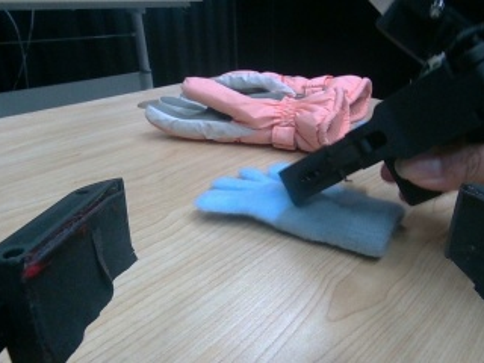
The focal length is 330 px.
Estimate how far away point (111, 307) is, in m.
0.162
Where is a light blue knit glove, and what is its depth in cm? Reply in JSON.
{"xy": [347, 220], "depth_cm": 19.8}
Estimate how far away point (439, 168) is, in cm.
15.1
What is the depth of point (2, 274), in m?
0.057
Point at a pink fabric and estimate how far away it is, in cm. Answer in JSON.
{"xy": [304, 123], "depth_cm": 29.5}
